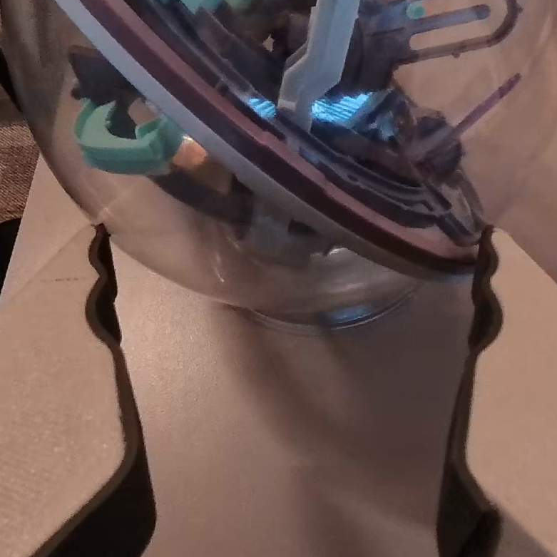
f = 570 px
Weighing pixel (198, 329) against pixel (114, 55) for camera distance, the nearer is pixel (114, 55).
The z-distance from the camera to pixel (133, 282) is 0.254 m.
Measured in 3D, the distance from pixel (304, 205) to pixel (133, 282) is 0.166 m.
